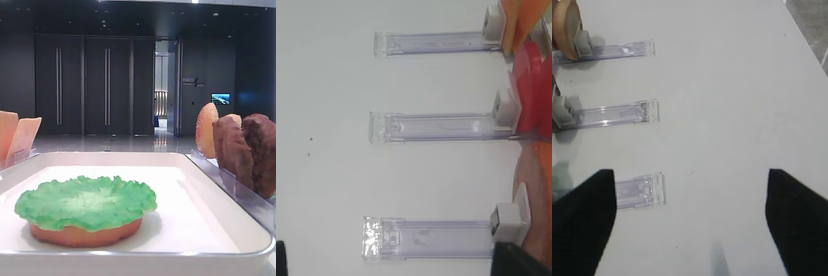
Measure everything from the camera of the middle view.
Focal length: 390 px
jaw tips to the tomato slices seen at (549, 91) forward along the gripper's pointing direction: 9.4 inches
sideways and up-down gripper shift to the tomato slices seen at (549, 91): right: 5.6 inches, then up: 0.2 inches
